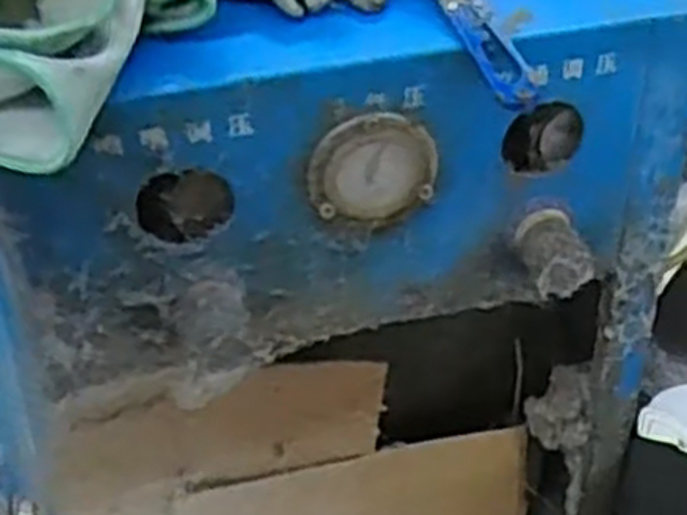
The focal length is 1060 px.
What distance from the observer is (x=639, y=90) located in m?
0.49

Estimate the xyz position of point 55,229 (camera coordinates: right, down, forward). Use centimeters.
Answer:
(-11.4, -1.0, 45.7)

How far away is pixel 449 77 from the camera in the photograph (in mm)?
460

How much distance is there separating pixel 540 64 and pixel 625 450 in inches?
11.83

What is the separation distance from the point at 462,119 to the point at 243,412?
24.8cm

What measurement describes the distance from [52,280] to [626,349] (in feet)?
1.03

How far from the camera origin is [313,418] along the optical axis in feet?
2.14

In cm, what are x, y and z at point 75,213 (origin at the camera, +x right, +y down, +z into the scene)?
(-10.5, -1.6, 45.5)

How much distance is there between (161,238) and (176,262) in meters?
0.01

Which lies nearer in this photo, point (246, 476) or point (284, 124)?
point (284, 124)

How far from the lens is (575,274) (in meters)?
0.49

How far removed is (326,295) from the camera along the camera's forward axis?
51.7 cm

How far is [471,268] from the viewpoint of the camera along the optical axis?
52.8cm

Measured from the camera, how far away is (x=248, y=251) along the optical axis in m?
0.49

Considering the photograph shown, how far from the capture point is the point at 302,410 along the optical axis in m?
0.65

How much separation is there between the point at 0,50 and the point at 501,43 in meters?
0.19

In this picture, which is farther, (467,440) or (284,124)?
(467,440)

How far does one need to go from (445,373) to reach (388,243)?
0.22 metres

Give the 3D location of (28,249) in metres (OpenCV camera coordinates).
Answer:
(-0.126, -0.002, 0.463)

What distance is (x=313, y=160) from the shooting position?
0.47 metres

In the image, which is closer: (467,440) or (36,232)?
(36,232)
